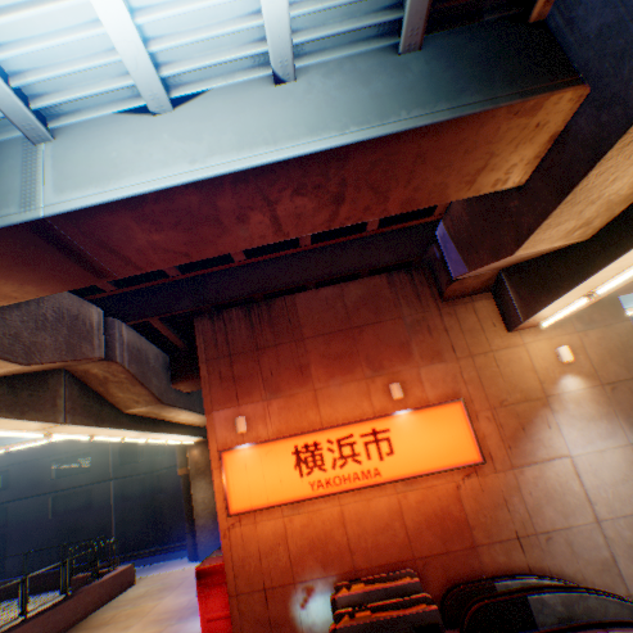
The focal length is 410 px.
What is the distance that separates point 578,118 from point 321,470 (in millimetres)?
9243

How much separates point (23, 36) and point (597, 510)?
14.5 metres

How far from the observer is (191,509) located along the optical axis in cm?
2371

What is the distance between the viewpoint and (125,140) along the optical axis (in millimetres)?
5379

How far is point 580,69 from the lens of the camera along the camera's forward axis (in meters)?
5.31

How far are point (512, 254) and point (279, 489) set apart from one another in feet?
26.1

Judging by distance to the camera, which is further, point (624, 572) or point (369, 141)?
point (624, 572)

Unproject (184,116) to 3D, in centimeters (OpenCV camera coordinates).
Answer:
(-185, -280, 546)

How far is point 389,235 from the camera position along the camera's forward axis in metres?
13.4

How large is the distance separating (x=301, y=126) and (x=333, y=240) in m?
5.54

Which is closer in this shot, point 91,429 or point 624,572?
point 624,572

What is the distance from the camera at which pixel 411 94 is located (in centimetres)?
539

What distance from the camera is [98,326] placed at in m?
10.8

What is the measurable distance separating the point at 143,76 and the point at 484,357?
10.7 metres

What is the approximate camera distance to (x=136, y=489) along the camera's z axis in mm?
35959

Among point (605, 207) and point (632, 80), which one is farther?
point (605, 207)

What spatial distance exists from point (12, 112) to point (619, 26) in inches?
285

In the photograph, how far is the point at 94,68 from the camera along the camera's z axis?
191 inches

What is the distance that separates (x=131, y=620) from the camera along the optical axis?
47.7ft

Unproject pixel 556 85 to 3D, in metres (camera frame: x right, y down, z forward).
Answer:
(3.01, -2.94, 5.34)

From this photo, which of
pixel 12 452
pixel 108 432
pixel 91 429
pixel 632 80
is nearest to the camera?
pixel 632 80

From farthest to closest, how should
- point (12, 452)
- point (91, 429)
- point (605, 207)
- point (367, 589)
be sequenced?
1. point (12, 452)
2. point (91, 429)
3. point (367, 589)
4. point (605, 207)

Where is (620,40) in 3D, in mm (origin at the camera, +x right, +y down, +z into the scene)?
(3330, -3055, 4682)
